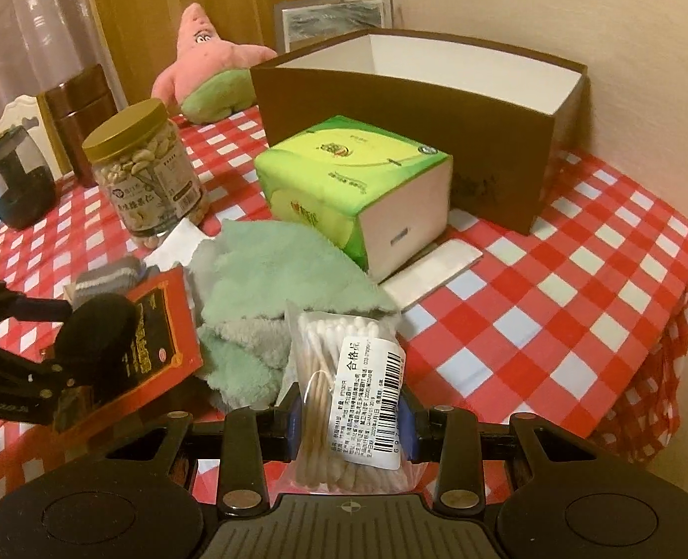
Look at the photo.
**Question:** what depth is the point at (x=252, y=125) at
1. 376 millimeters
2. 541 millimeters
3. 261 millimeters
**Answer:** 2

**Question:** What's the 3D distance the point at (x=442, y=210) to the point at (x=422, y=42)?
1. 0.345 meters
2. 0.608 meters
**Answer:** 1

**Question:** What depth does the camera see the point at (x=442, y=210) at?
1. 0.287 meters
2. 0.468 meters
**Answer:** 1

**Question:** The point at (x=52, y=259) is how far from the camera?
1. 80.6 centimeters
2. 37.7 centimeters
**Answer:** 2

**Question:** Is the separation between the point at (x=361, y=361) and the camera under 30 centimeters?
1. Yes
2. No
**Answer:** 1

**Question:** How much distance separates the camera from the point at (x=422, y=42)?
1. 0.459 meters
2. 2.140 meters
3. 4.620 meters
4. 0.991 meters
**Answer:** 1

